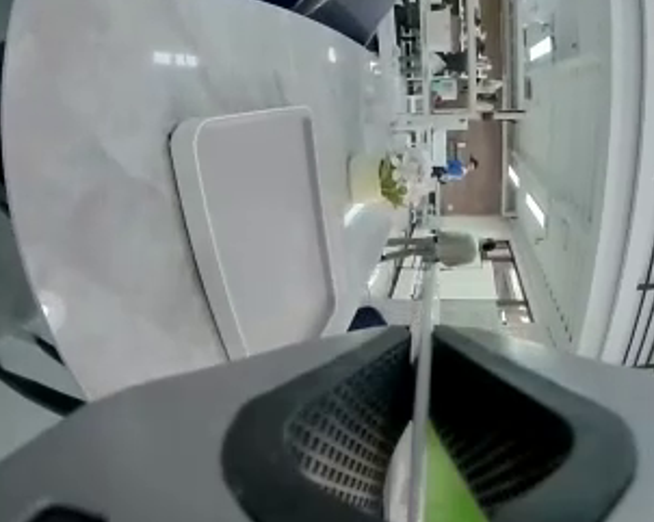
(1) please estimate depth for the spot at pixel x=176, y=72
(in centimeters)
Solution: 29.2cm
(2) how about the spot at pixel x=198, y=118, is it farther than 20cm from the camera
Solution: yes
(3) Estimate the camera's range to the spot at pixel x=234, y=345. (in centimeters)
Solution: 40.9cm
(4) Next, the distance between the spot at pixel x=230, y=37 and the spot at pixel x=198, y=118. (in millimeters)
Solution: 119mm
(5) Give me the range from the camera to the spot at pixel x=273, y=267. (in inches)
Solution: 19.3in
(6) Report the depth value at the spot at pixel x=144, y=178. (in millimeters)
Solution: 289mm
